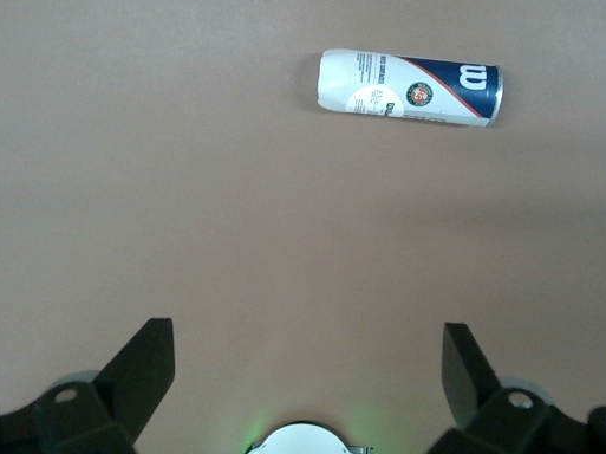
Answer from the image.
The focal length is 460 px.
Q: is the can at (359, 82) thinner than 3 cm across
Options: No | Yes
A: No
